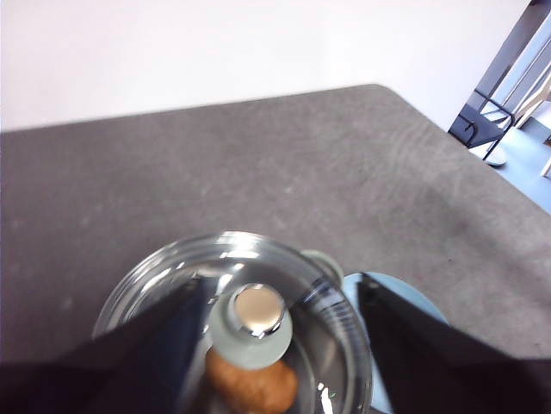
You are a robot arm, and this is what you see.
how far the spot at pixel (524, 270) from the spot at pixel (244, 304)
A: 36cm
B: 63cm
C: 12cm
D: 21cm
Answer: B
What distance separates the pale green knob @ (250, 323) from the camera?
A: 20cm
B: 46cm
C: 69cm
D: 30cm
Answer: D
Judging by depth only, is the spot at pixel (292, 211) nearer to the viewer than the spot at pixel (74, 326)?
A: Yes
B: No
Answer: B
the depth at the spot at pixel (524, 270)?
A: 73cm
B: 160cm
C: 33cm
Answer: A
Estimate how far the pale green knob @ (250, 323) lies from the spot at pixel (477, 383) in the physical scene.
A: 25cm
B: 14cm
Answer: A
Along the viewing direction, how far away is the spot at pixel (477, 383)?
A: 2cm
B: 7cm
C: 4cm
Answer: B
If I'm looking through this camera, how far away is the spot at pixel (137, 147)?
A: 34cm
B: 69cm
Answer: B
